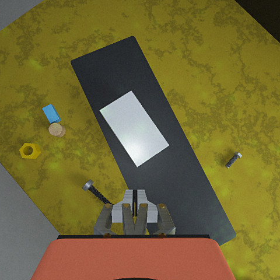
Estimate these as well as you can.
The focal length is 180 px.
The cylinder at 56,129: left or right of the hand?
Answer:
left
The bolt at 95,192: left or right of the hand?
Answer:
left
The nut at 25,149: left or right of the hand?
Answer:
left
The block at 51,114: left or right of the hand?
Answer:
left
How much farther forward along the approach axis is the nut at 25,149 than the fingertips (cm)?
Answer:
28.6
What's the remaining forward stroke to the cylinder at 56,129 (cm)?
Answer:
29.3
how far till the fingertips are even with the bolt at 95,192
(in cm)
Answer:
23.1
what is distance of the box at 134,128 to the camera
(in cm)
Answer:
40.9
